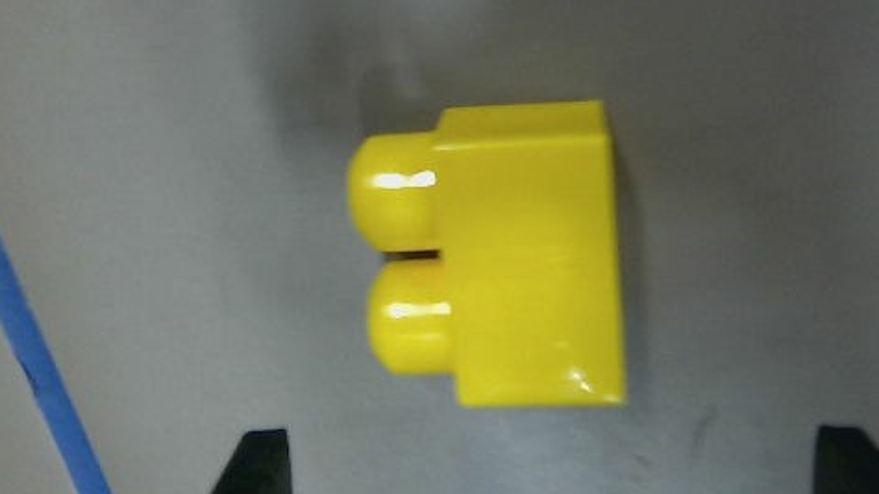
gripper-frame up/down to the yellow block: 1.7 centimeters up
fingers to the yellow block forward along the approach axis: 2.5 centimeters
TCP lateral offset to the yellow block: 0.9 centimeters to the left
